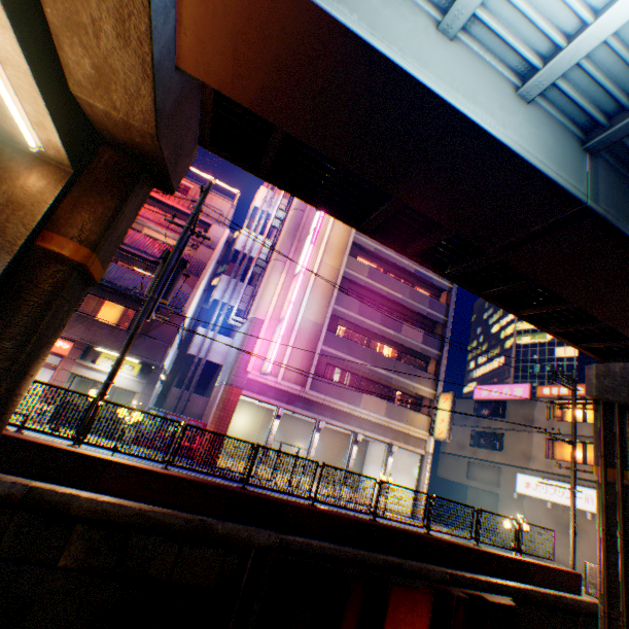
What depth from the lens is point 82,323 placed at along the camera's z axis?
55.5 feet

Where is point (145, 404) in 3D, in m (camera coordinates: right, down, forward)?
(-9.14, 4.88, 17.94)

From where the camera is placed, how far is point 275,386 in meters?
20.8

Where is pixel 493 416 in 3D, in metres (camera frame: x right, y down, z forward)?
(17.74, 10.13, 32.33)

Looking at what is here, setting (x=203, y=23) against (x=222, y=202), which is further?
(x=222, y=202)

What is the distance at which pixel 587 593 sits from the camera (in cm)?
1357

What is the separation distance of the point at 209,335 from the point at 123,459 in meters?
16.7

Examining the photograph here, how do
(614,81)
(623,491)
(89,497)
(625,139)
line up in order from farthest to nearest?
(623,491) → (89,497) → (625,139) → (614,81)

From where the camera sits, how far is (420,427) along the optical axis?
24.0m

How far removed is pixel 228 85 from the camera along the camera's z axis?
18.6 feet

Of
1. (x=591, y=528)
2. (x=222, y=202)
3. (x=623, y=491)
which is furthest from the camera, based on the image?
(x=222, y=202)

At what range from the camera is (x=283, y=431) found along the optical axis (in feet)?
91.0

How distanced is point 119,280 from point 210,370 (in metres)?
11.9

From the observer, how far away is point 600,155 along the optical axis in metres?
6.37

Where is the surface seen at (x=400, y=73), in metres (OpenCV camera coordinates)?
(1.24, -3.43, 4.71)

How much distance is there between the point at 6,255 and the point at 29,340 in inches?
61.9

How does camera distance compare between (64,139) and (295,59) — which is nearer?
(295,59)

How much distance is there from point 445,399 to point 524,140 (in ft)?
70.6

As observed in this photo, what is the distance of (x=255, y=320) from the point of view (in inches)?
844

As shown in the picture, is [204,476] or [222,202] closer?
[204,476]

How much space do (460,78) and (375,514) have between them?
1189cm

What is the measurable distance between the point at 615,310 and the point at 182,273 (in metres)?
12.5

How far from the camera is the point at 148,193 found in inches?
341
